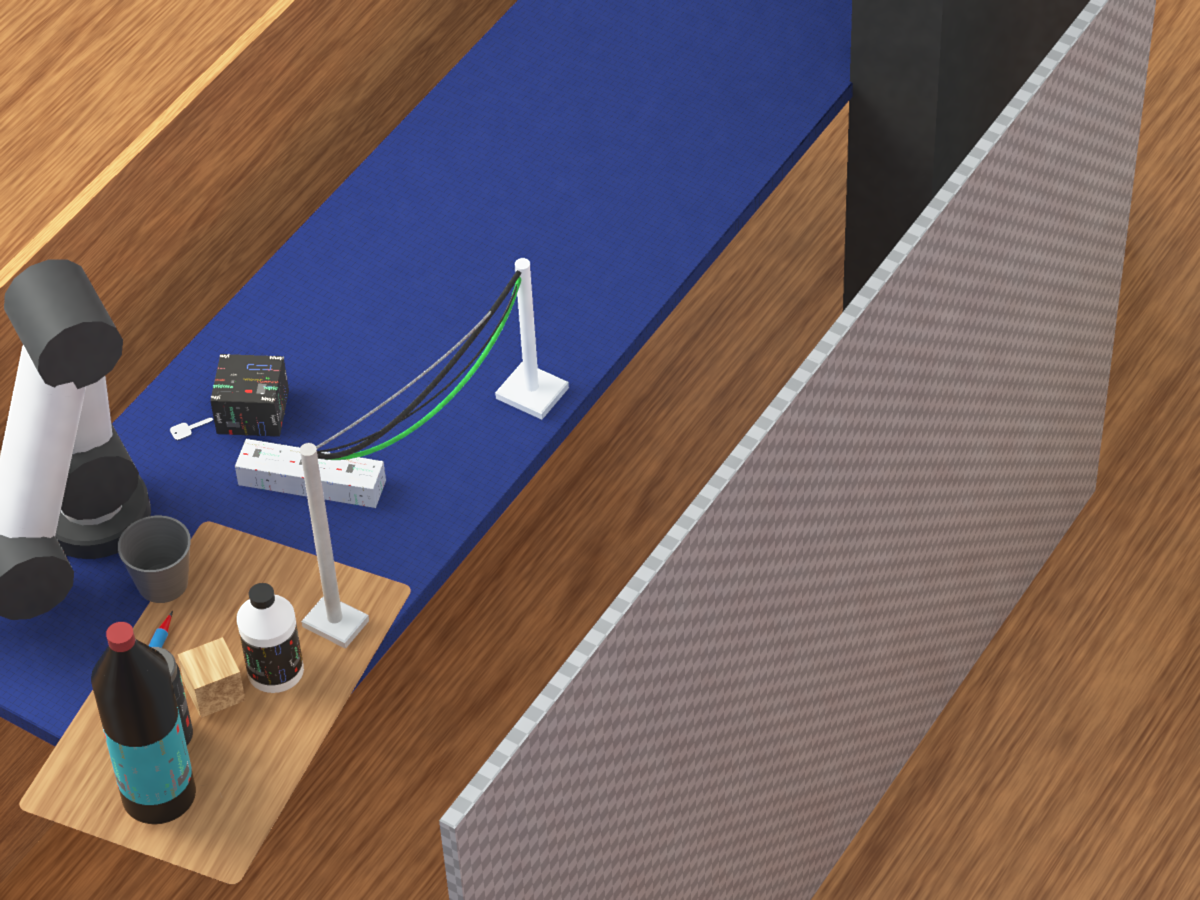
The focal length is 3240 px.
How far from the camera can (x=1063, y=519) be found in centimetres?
512.8

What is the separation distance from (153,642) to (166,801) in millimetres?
257

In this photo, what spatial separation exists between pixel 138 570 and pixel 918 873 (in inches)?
55.10

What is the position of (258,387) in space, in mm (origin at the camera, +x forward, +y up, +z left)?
(4152, 80, 438)

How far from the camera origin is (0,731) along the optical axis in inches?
182.43

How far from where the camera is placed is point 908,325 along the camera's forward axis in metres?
4.08

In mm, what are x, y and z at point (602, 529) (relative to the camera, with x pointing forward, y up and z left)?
(5214, -128, -4)

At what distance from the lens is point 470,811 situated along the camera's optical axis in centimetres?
345.7

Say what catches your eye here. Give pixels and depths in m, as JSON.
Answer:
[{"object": "cup", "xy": [157, 557], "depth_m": 4.040}, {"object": "block", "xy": [211, 677], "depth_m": 3.861}]

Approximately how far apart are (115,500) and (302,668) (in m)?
0.33

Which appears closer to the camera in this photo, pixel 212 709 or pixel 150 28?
pixel 212 709

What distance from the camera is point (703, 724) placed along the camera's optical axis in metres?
4.01

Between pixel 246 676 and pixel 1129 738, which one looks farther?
pixel 1129 738

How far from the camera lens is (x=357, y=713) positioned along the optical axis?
499.2 cm

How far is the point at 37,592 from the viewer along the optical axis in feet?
12.82

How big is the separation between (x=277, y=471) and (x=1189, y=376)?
6.228 ft

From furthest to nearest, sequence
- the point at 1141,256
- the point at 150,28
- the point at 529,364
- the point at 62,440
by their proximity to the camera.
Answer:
the point at 150,28
the point at 1141,256
the point at 529,364
the point at 62,440

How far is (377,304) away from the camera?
4332 mm
